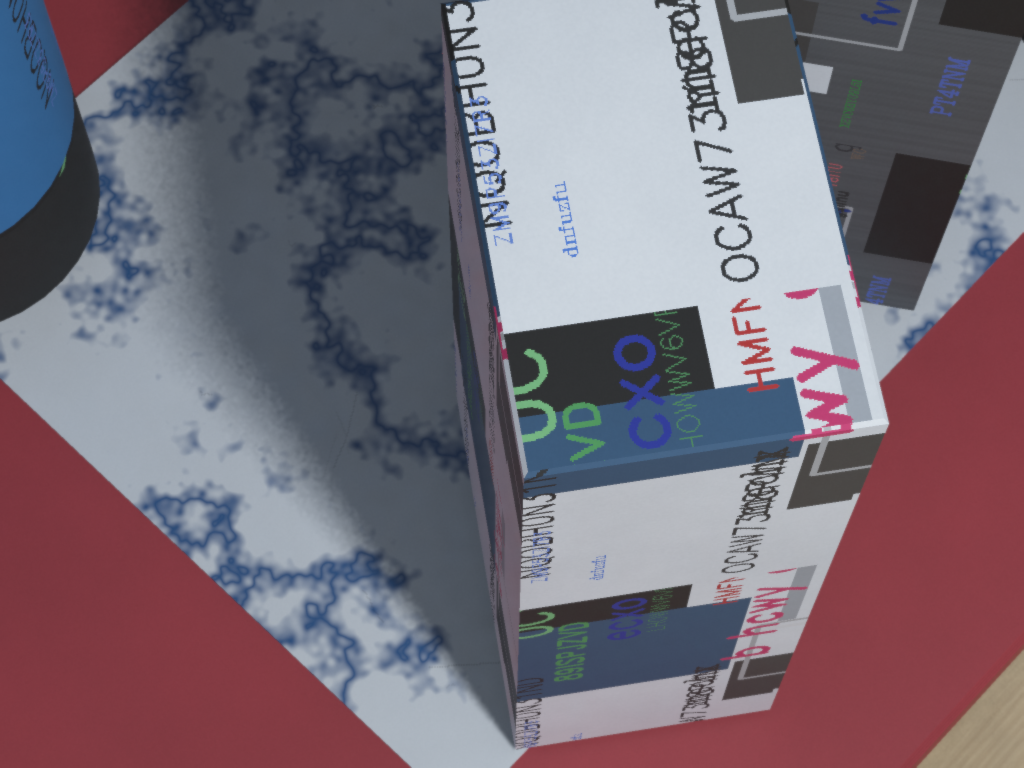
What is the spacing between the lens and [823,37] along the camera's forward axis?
19.61 inches

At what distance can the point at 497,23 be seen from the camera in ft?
1.394

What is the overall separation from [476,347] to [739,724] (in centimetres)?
14.3

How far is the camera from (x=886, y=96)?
1.690 ft

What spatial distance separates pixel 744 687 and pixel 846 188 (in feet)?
0.387

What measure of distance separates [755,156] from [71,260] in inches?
9.80

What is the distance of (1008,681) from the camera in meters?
1.431

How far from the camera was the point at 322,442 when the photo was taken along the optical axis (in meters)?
0.596

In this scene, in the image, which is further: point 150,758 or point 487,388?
point 150,758

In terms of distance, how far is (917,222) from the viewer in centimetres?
56.5

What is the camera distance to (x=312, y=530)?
0.587m

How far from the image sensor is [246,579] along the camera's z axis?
58.2 cm

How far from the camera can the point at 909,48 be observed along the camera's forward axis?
0.496m

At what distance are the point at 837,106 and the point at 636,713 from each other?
0.479 ft

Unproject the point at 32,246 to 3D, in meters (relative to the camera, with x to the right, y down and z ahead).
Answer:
(-0.118, -0.034, 0.586)

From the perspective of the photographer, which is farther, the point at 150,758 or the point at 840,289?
the point at 150,758

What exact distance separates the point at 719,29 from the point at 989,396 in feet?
0.681

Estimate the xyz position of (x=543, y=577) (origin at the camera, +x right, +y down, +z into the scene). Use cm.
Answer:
(0.6, 3.6, 44.5)

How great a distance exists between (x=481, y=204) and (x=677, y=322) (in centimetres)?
4.0

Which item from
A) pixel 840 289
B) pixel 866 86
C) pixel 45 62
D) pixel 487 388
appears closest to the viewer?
pixel 840 289

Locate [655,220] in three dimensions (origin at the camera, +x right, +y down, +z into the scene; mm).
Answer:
(25, -28, 410)

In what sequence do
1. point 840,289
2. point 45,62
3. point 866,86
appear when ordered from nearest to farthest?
point 840,289
point 866,86
point 45,62
